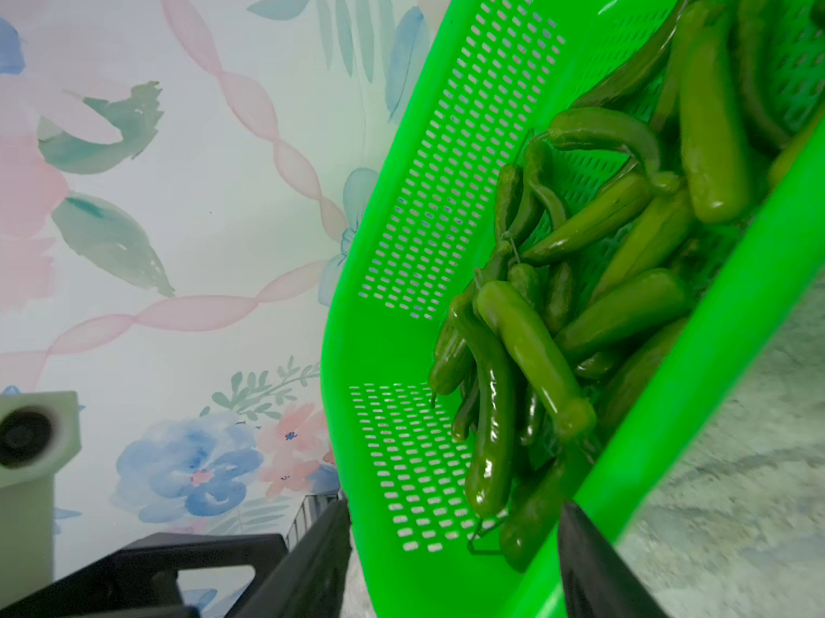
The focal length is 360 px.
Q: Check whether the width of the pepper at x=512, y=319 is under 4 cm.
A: yes
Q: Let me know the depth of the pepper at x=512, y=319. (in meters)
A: 0.169 m.
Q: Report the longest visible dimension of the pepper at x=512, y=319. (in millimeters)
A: Around 77 mm long.
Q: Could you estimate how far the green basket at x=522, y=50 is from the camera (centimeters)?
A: It's about 27.3 cm away.
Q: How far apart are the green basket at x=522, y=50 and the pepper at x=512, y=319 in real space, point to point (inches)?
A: Approximately 8.6 in.
